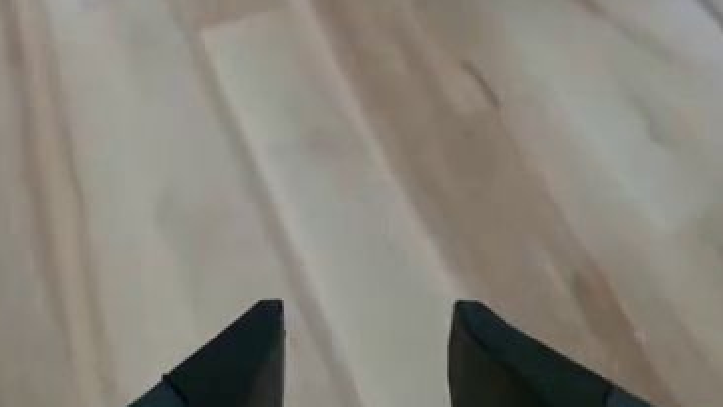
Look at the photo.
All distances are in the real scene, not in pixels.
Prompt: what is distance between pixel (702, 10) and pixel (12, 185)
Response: 0.313m

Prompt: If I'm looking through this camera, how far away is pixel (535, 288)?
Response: 0.242m

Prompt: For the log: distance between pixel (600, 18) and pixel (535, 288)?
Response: 0.140m

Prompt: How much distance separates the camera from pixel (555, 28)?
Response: 0.300m

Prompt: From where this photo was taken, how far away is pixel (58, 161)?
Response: 0.242m

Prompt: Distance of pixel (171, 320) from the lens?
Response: 0.220m

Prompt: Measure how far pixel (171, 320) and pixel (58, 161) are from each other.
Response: 0.080m

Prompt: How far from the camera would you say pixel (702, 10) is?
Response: 0.314m

